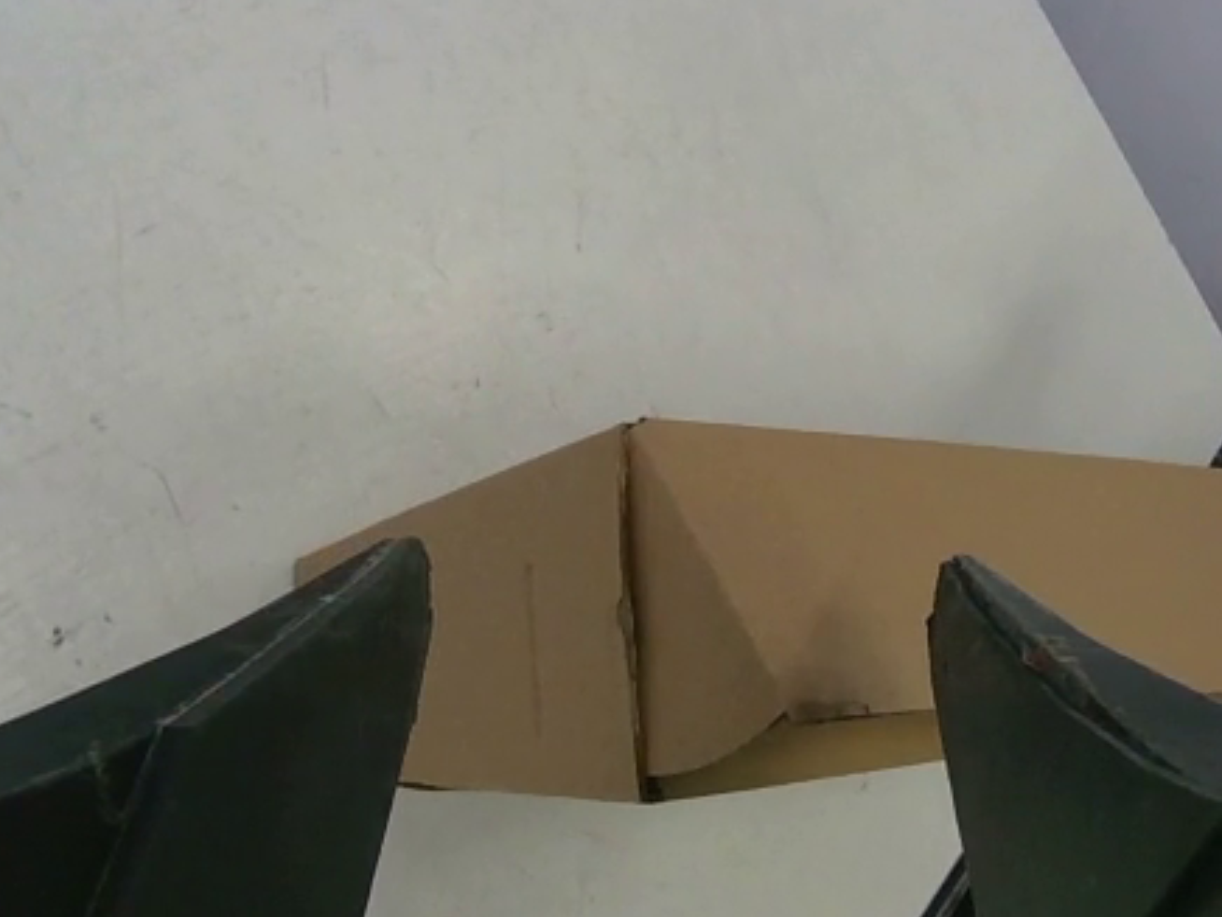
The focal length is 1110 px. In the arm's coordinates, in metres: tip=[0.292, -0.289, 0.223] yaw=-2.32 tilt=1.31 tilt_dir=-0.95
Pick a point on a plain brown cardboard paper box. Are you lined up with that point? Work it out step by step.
Plain brown cardboard paper box: pixel (682, 609)
Where the gripper would land if it went straight down: (258, 712)
Error right in the picture ≈ 0.016 m
Error up in the picture ≈ 0.001 m
Picture right, in the arm's axes = (cos(yaw), sin(yaw)) = (cos(-2.32), sin(-2.32)) = (-0.681, -0.732)
Picture up, in the arm's axes = (-sin(yaw), cos(yaw)) = (0.732, -0.681)
Move = error right · picture right + error up · picture up = 0.016 · (-0.681, -0.732) + 0.001 · (0.732, -0.681) = (-0.010, -0.012) m
Target = tip + move = (0.292, -0.289) + (-0.010, -0.012) = (0.282, -0.301) m
Distance to move = √((-0.010)² + (-0.012)²) = 0.016 m
Lined up (within 0.02 m)? 0.016 < 0.02, so yes
